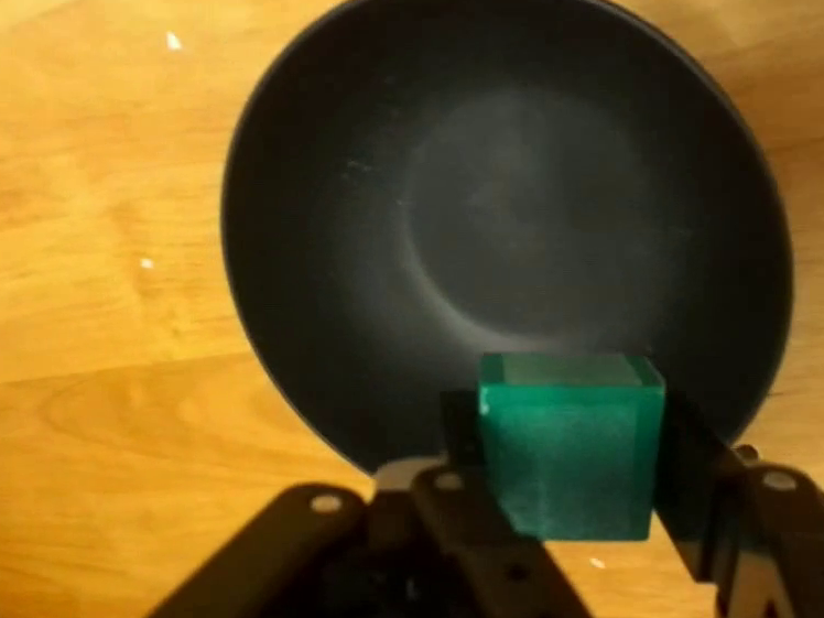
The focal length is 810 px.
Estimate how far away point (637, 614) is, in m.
0.356
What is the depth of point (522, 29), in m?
0.230
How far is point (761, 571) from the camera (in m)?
0.107
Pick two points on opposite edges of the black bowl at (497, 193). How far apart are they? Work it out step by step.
True size ≈ 17.1 cm
Edge pixels: (224, 242), (776, 194)
Apparent size = √((776 − 224)² + (242 − 194)²) = 554 px
